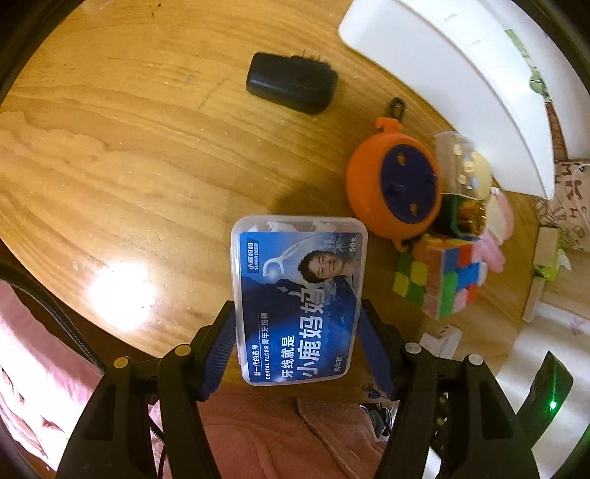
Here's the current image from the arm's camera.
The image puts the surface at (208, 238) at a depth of 144 mm.
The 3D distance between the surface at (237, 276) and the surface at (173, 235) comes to 74 mm.
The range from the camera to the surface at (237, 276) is 96 mm.
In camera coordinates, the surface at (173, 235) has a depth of 138 mm.
